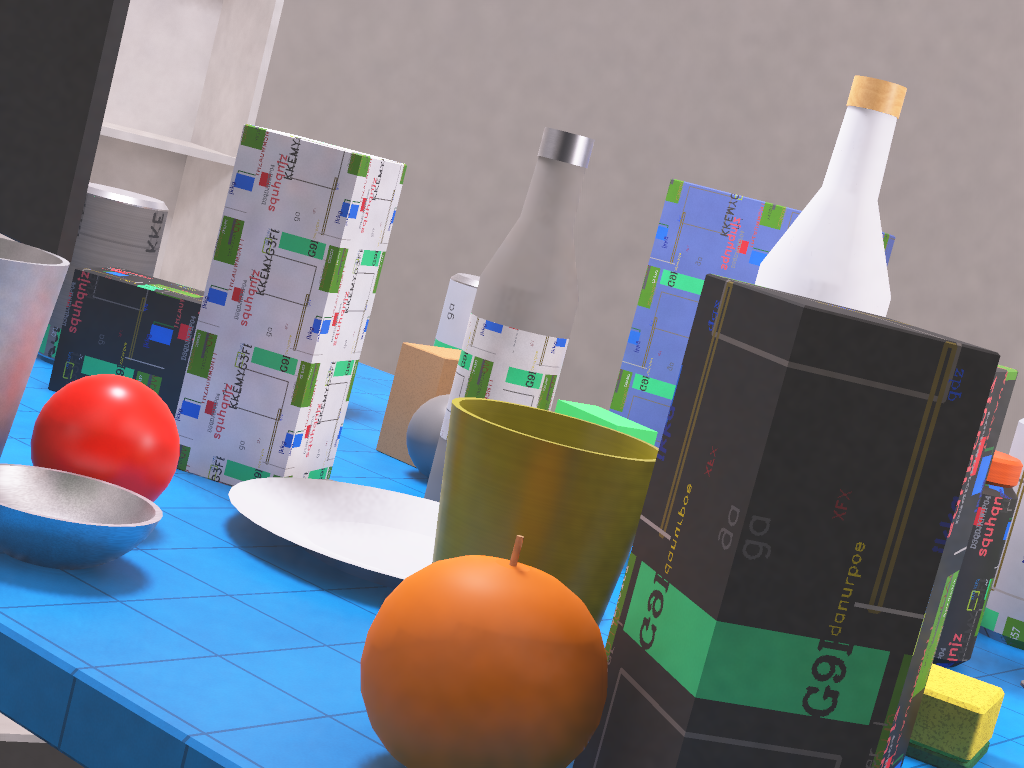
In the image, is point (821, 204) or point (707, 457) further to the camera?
point (821, 204)

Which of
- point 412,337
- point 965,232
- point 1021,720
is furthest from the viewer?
point 965,232

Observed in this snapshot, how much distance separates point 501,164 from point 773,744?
3.634 metres

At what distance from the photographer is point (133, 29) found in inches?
100.81

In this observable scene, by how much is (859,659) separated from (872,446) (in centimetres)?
7.0

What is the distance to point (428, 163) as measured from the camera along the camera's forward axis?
403.1 centimetres

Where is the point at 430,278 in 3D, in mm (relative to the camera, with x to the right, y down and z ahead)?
(-193, -250, 4104)

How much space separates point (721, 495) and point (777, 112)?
13.292 feet

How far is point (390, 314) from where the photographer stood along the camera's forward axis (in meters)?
4.074

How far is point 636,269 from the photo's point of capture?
172.59 inches

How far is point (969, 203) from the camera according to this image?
4.882 meters

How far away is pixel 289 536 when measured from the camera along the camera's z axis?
31.54 inches

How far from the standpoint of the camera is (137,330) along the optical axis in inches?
41.59

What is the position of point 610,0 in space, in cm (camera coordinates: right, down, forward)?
(23.7, -92.3, 416.7)

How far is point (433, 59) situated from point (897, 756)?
133.98 inches

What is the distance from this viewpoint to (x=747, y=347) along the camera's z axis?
554 millimetres

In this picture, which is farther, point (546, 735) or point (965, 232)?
point (965, 232)
